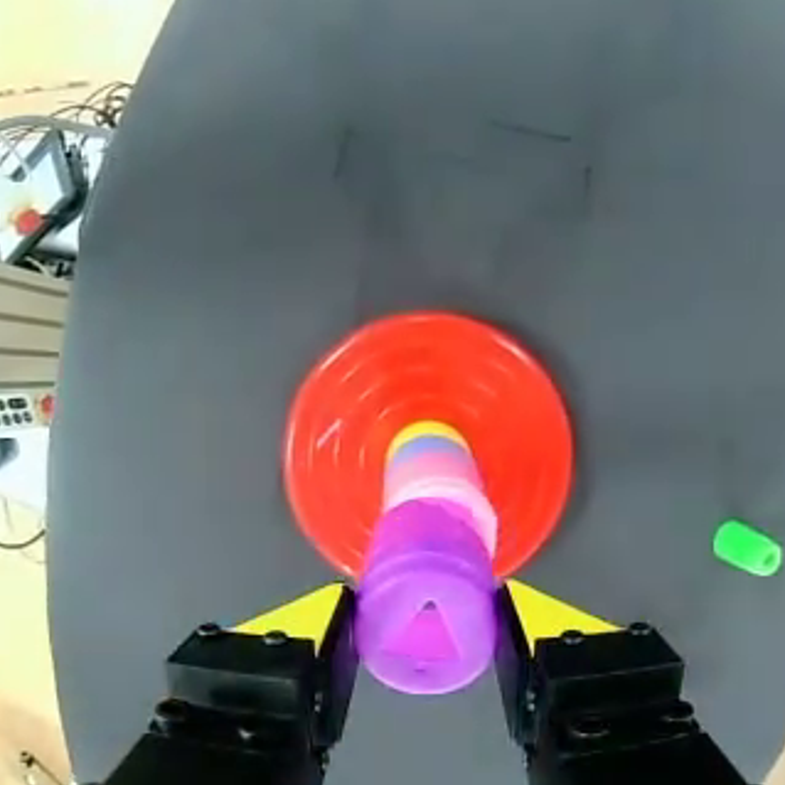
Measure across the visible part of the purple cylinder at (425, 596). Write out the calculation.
True size ≈ 3.2 cm
Opposite edges: (360, 596), (493, 596)
Size in pixels = 493 - 360 = 133 px
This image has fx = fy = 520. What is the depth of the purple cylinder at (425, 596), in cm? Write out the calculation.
Depth = focal length × true size / size in pixels = 520 × 3.2 / 133 = 12.5 cm
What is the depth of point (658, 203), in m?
0.310
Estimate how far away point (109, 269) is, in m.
0.300
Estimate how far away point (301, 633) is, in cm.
10.1
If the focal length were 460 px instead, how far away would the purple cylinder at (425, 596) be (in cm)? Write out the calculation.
Depth = focal length × true size / size in pixels = 460 × 3.2 / 133 = 11.1 cm
